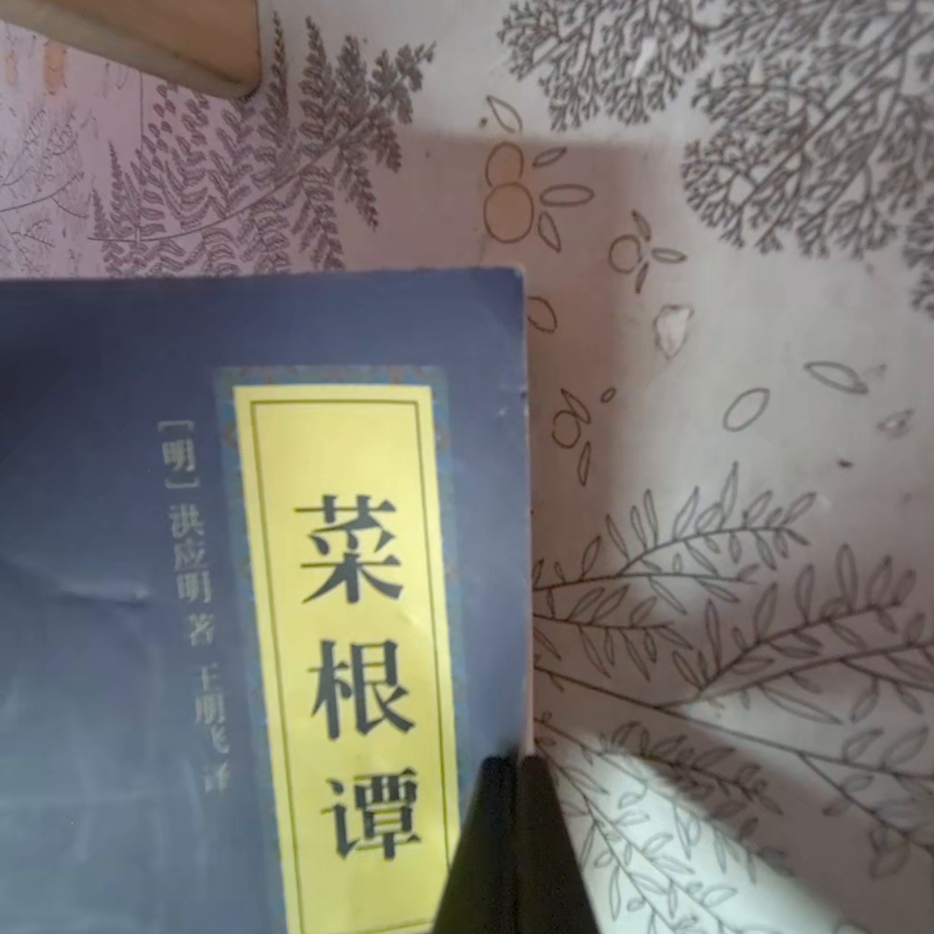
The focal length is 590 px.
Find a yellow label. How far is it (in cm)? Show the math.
Pixel: (335, 445)
Endpoints: (262, 671), (449, 652)
Size in pixels = √((449 − 262)² + (671 − 652)²) = 188 px
Real size ≈ 2.7 cm
Distance = focal length × real size ÷ size in pixels = 590 × 2.7 ÷ 188 = 8.5 cm
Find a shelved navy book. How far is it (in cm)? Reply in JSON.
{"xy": [105, 599], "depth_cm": 8.2}
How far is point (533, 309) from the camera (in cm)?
10.6
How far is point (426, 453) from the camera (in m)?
0.085
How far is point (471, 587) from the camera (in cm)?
8.9
